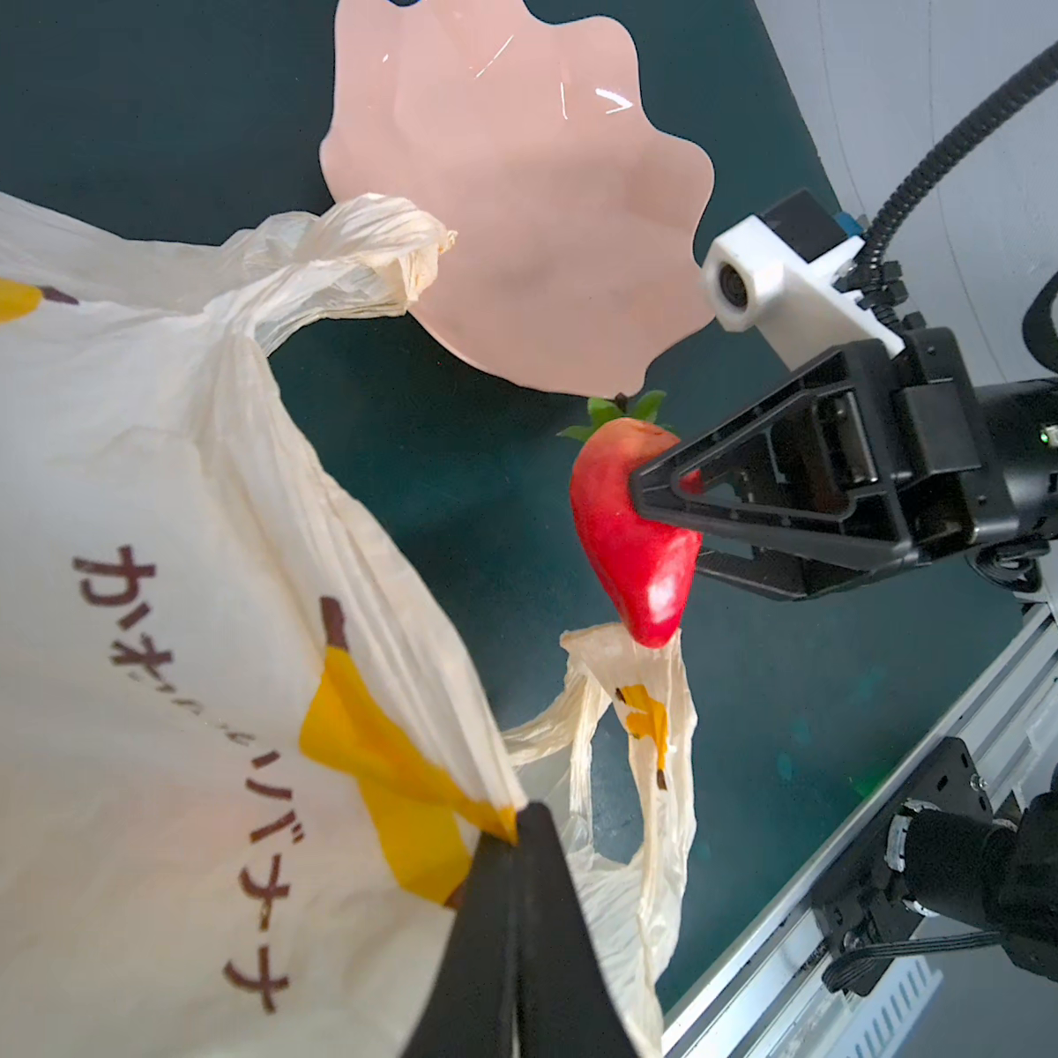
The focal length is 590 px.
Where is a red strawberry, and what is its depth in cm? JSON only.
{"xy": [643, 556], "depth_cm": 20.5}
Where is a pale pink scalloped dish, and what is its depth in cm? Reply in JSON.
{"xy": [490, 119], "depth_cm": 36.9}
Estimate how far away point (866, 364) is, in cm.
18.5
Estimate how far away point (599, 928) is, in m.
0.203
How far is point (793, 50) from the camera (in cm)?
58.1
